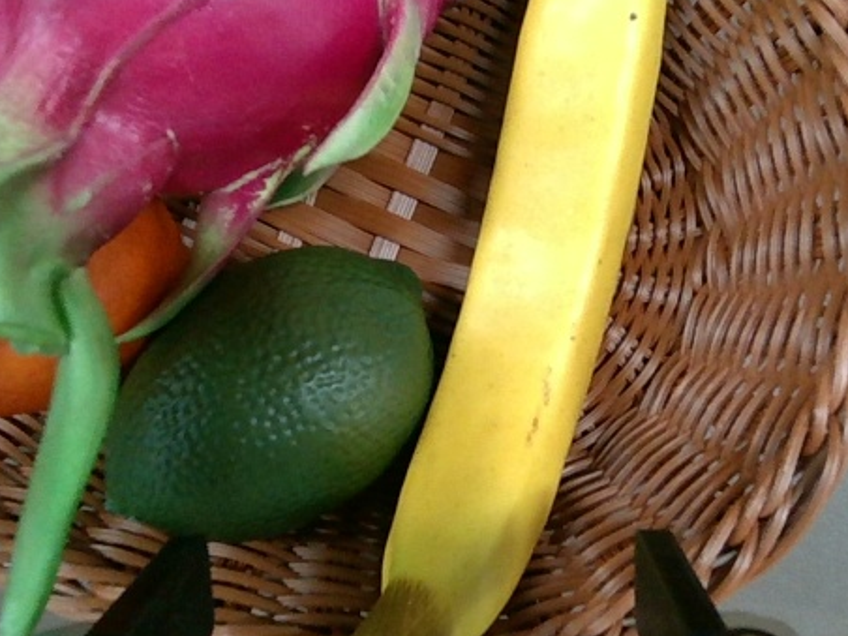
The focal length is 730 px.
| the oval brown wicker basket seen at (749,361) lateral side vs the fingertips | right |
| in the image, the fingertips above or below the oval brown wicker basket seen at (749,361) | below |
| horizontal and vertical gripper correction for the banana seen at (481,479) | 0.013 m right and 0.016 m up |
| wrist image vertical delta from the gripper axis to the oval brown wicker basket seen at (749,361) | 0.037 m up |
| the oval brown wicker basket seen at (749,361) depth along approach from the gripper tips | 0.025 m |
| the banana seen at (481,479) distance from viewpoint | 0.163 m |
